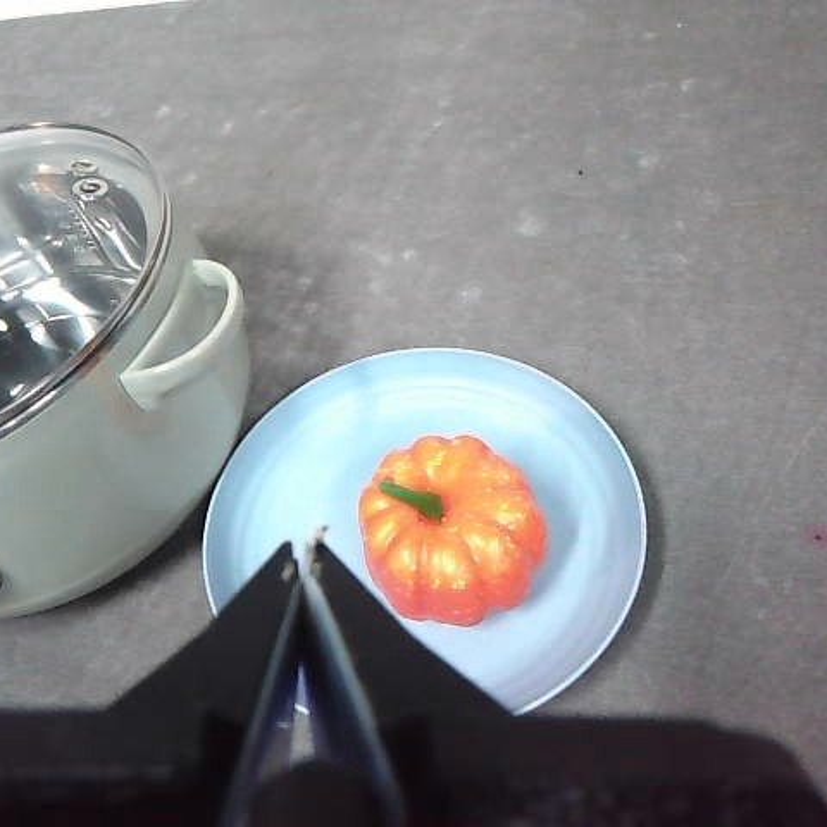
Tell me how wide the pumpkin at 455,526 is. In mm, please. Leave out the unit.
74
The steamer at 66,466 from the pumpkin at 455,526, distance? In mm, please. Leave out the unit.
161
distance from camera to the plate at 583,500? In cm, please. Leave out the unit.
35.9
